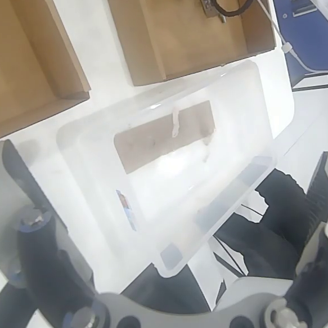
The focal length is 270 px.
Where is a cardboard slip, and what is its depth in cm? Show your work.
Pixel: (155, 133)
Opposite edges: (159, 117), (173, 151)
Size in pixels = sqrt((173 - 159)^2 + (151 - 117)^2) = 37 px
Actual size ≈ 6.0 cm
Distance from the camera = focal length * actual size / size in pixels = 270 * 6.0 / 37 = 43.8 cm
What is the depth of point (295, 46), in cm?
130.1
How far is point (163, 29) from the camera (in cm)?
42.6
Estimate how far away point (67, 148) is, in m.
0.331
